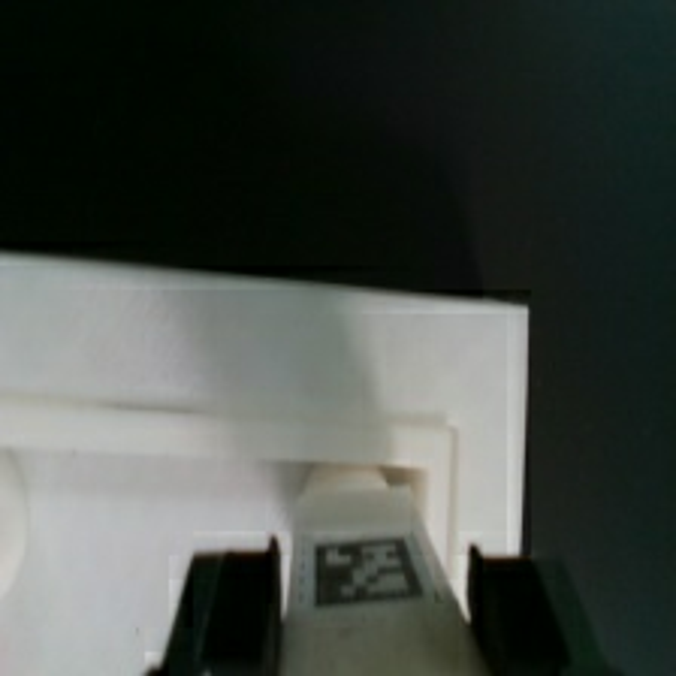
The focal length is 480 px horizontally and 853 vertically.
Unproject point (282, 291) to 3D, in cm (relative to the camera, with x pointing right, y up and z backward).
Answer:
(-1.6, 0.6, -12.4)

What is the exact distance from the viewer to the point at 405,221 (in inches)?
6.20

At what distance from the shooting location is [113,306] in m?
0.12

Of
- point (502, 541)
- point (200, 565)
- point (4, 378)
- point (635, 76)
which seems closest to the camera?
point (200, 565)

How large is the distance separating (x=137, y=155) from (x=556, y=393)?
0.15 m

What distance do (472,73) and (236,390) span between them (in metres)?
0.10

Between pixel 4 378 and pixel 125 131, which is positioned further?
pixel 125 131

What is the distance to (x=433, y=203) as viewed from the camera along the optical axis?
6.25 inches

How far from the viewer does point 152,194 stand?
14.6cm

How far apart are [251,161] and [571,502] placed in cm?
13.0

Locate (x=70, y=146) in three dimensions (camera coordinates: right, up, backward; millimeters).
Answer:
(-81, 31, -142)

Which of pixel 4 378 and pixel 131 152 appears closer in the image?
pixel 4 378

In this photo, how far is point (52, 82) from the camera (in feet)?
0.46

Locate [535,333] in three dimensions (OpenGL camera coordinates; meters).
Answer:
(0.067, 0.000, -0.166)

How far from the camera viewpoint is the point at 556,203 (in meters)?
0.17

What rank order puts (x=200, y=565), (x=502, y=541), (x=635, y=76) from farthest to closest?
(x=635, y=76), (x=502, y=541), (x=200, y=565)

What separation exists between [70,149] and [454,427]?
0.397 ft

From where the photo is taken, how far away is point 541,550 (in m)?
0.17

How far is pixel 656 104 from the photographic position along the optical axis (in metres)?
0.17

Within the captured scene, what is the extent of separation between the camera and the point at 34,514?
0.14 m

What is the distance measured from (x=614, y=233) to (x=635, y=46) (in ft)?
0.12

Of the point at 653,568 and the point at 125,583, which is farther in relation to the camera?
the point at 653,568

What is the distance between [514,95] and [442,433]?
0.07 metres
